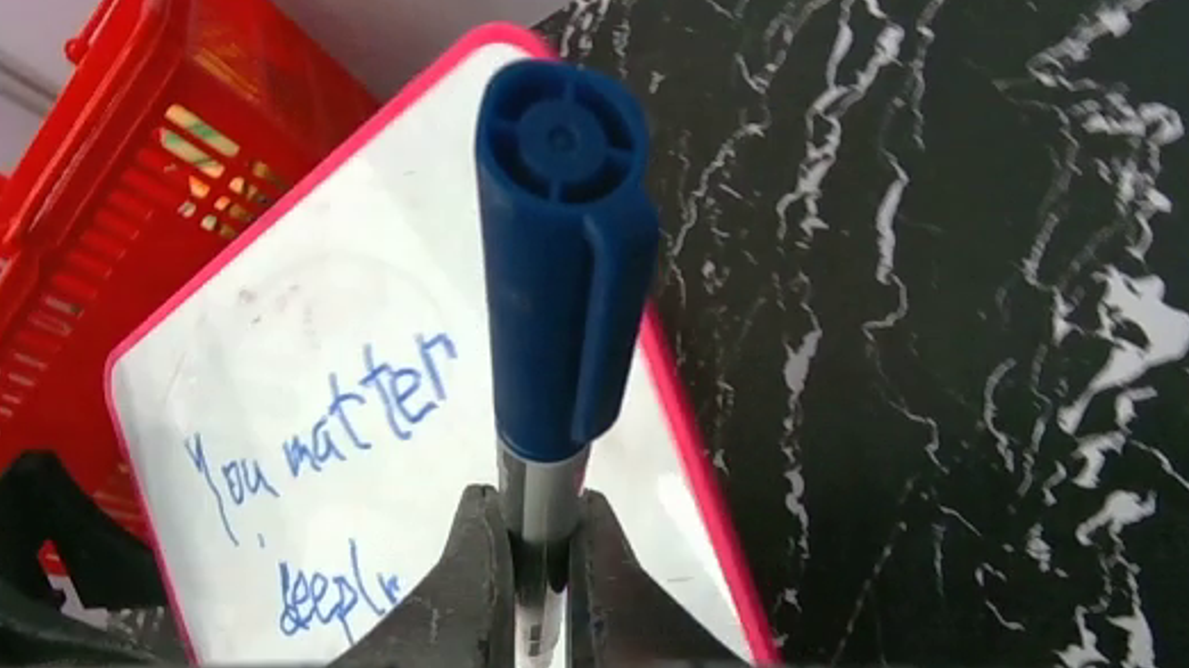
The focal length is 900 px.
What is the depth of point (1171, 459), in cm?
26.0
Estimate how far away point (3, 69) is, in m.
0.856
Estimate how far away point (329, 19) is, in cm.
73.3
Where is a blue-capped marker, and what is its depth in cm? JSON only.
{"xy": [572, 231], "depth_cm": 6.5}
